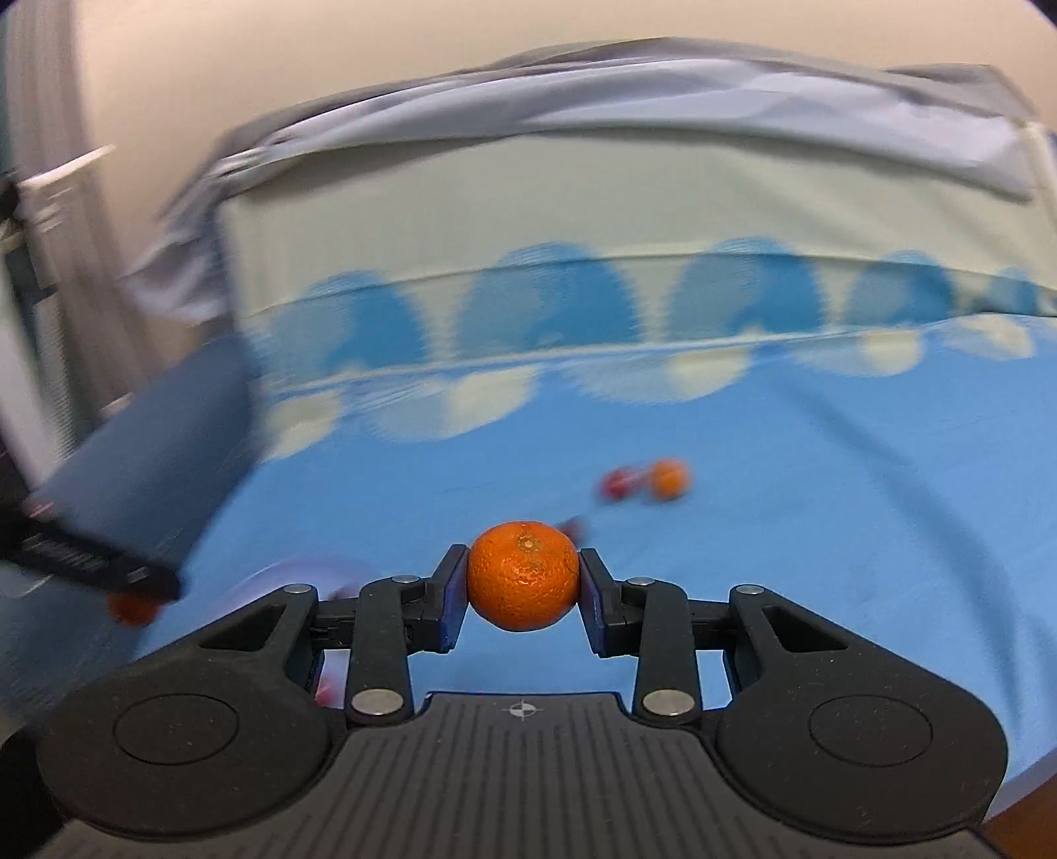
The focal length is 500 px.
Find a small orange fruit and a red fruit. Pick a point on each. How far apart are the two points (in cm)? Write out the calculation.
Small orange fruit: pixel (669, 475), depth ≈ 43.0 cm
Red fruit: pixel (618, 484), depth ≈ 44.8 cm
Offset across the image ≈ 4.5 cm
Depth offset = 44.8 − 43.0 = 1.8 cm
Straight-line distance = √(offset across the image² + depth offset²) = √(4.5² + 1.8²) = 4.8 cm
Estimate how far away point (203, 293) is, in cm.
70.1
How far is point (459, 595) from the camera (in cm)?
11.4
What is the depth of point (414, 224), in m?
0.634
